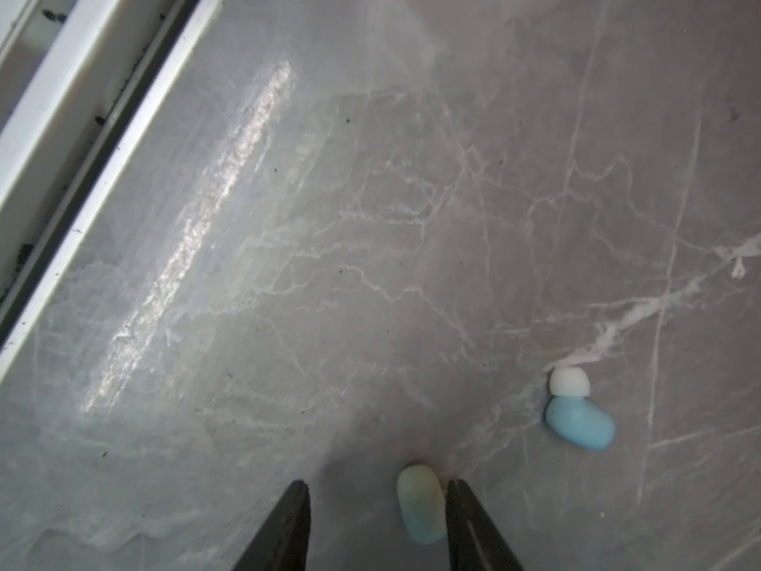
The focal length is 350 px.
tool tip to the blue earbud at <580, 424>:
6.9 centimetres.
